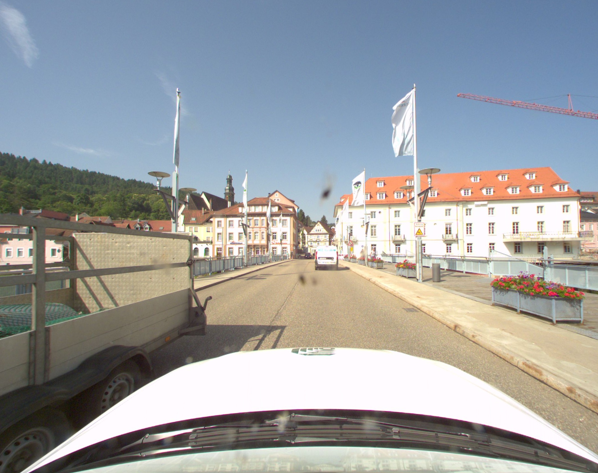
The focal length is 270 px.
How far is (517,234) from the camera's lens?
45423 mm

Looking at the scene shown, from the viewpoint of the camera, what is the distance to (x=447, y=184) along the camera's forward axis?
172ft

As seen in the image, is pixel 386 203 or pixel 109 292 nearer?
pixel 109 292

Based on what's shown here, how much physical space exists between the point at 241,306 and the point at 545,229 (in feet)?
191

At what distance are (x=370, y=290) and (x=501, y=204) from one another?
50165 mm

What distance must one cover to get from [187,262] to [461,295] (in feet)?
24.5

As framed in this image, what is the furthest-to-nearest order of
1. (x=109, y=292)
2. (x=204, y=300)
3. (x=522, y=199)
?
(x=522, y=199), (x=109, y=292), (x=204, y=300)

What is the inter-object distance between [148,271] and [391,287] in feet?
26.0

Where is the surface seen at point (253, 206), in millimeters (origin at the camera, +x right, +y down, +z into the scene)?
(-10542, -6786, 63804)

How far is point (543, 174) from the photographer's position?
49.2 m

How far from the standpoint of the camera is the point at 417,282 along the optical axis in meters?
10.8

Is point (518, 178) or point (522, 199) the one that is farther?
point (518, 178)

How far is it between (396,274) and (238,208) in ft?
187

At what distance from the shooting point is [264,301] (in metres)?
7.42

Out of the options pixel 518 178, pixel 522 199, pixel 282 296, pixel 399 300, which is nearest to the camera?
pixel 399 300

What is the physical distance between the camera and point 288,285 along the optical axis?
10.5 metres

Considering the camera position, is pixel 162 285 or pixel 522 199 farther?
pixel 522 199

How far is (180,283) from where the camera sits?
4015 millimetres

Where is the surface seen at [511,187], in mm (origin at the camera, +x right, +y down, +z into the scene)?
(38274, -8747, 47085)

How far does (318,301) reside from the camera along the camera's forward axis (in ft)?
24.8

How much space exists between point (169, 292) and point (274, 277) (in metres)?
10.6

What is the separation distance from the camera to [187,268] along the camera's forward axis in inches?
159

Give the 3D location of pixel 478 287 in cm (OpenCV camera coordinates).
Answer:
(645, 179, 929)
